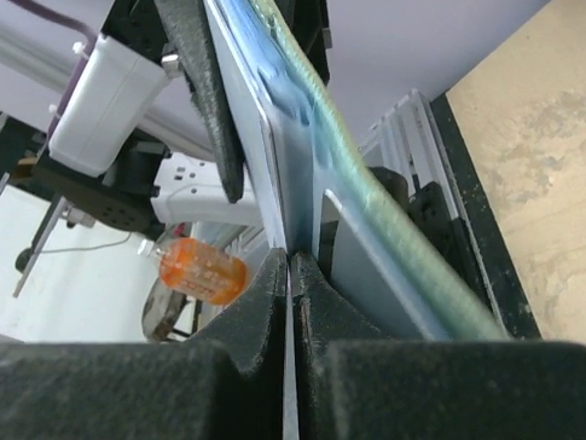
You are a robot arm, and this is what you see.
- Not the pixel distance, the real one: how far is the spot at (539, 243) from the spot at (371, 129)?
- About 15.3 inches
- Not the pixel distance, the real one: how far is the spot at (36, 282) from the spot at (112, 23)?
- About 112.7 inches
- Not the pixel distance, the real one: how far is the spot at (128, 206) from the spot at (239, 268)?
- About 18.9 inches
- Which is the more distant of the spot at (539, 243) and the spot at (371, 129)?
- The spot at (371, 129)
- Need the camera-distance difference: the spot at (239, 268) minus the spot at (112, 23).
- About 24.8 inches
- the camera and the spot at (172, 168) less than 30 inches apart? Yes or no?
- Yes
